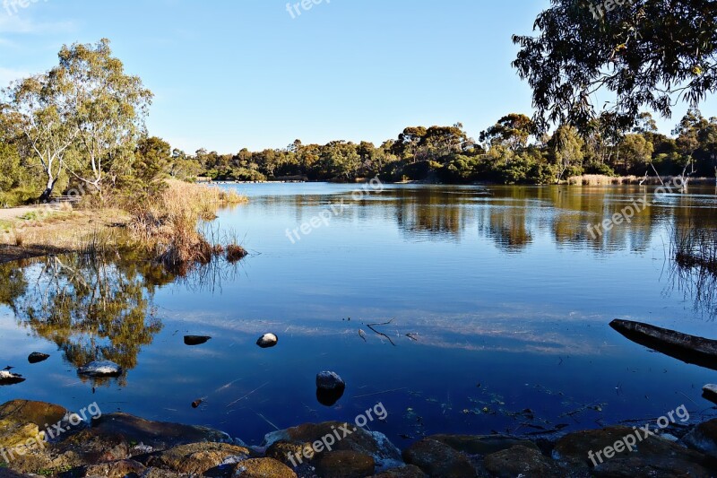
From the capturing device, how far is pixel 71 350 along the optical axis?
7.83 metres

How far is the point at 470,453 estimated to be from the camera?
4.73 meters

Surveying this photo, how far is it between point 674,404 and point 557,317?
3686 millimetres

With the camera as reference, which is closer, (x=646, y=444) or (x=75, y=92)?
(x=646, y=444)

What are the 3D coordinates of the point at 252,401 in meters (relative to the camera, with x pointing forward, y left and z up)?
(6.22, 1.25, -1.91)

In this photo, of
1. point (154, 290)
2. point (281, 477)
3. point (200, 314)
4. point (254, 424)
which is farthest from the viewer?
point (154, 290)

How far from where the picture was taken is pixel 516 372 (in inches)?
275

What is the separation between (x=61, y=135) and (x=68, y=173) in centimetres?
374

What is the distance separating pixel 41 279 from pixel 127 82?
20706 mm

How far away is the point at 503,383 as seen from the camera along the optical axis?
6.64 meters

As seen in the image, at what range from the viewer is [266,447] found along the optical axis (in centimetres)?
481

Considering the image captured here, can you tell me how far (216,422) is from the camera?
5660mm

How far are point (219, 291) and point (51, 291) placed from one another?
11.5 feet

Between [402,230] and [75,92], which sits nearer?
[402,230]

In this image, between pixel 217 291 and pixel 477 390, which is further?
pixel 217 291

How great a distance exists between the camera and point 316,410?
6.01 meters

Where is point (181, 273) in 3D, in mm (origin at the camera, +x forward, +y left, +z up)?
(13938, 4674, -923)

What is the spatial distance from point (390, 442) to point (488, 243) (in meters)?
14.9

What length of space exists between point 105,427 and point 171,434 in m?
0.65

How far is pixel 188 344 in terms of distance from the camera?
822 cm

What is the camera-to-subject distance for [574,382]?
6.66 m

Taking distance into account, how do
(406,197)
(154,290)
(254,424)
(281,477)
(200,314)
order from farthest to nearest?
(406,197)
(154,290)
(200,314)
(254,424)
(281,477)

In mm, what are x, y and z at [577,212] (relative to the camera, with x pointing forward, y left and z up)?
(30109, -12501, 1483)
